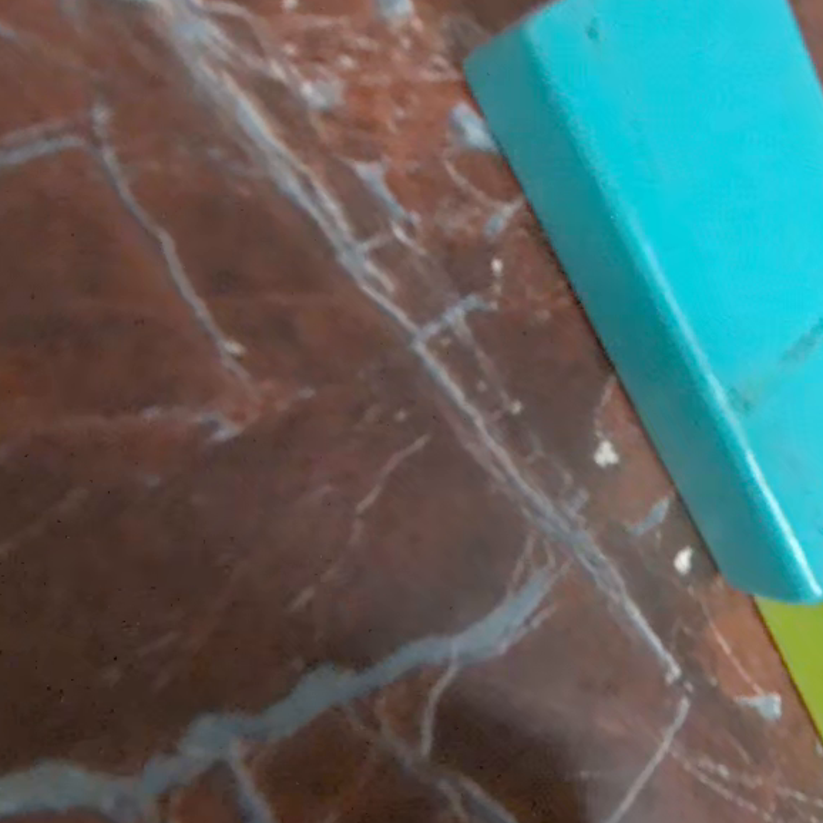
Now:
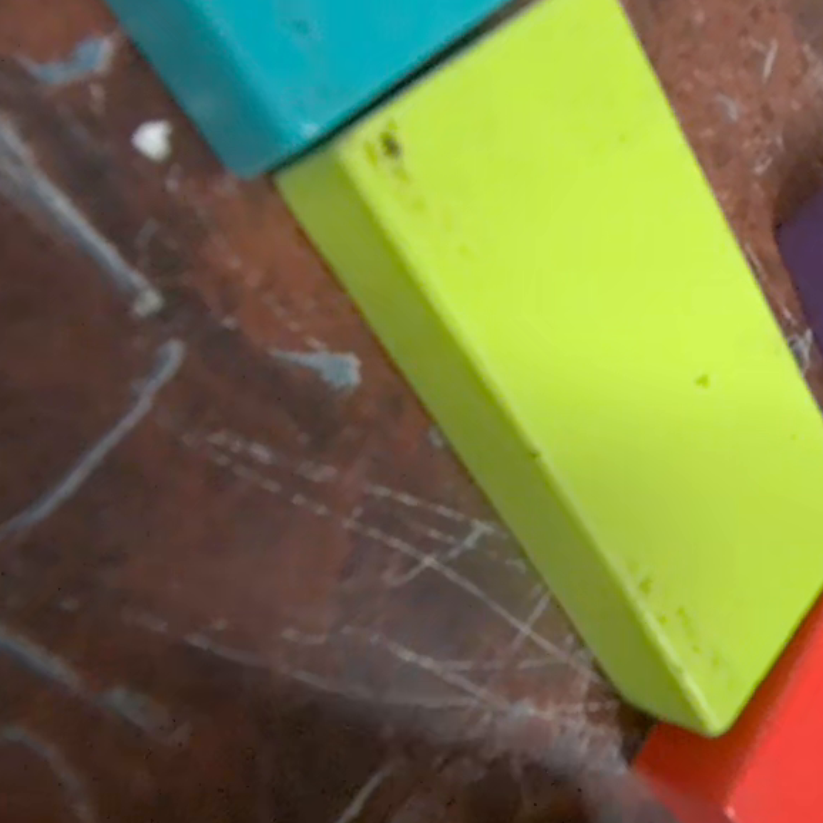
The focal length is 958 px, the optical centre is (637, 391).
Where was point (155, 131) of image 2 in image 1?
[685, 555]
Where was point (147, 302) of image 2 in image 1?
[673, 673]
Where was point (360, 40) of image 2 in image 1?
out of view
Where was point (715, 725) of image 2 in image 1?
out of view
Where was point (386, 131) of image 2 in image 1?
out of view
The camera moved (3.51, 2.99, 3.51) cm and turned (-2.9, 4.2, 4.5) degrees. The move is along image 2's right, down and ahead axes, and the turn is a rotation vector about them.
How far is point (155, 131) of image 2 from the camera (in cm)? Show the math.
In image 1: (685, 555)
Lens distortion: small, but non-square pixels can throw off triangulation
Depth ≈ 7.2 cm
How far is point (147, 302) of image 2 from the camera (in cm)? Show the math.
In image 1: (673, 673)
Lens distortion: small, but non-square pixels can throw off triangulation
Depth ≈ 7.2 cm
